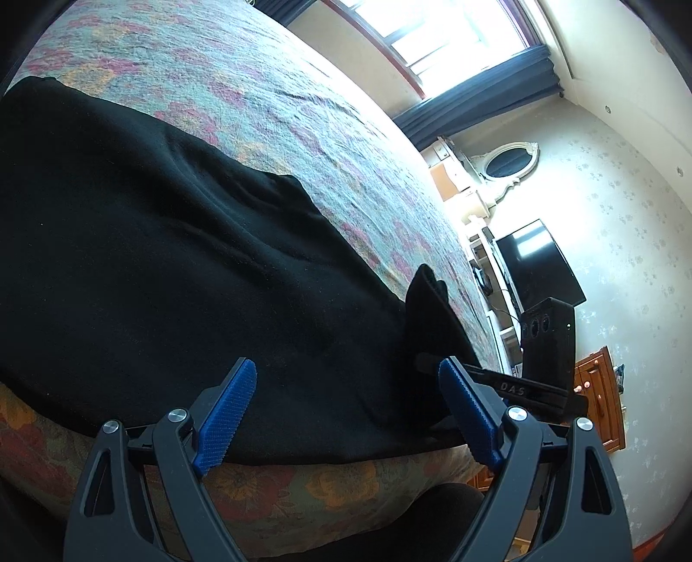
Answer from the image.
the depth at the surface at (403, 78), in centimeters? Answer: About 227.9 centimeters from the camera.
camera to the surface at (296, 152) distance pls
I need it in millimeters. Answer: The surface at (296, 152) sits about 309 millimeters away.
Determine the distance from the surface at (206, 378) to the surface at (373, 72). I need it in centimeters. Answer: I'd say 327.7 centimeters.
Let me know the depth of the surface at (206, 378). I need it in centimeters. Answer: About 12.0 centimeters from the camera.
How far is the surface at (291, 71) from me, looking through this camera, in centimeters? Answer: The camera is 46.3 centimeters from the surface at (291, 71).
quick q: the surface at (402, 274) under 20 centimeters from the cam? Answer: No.
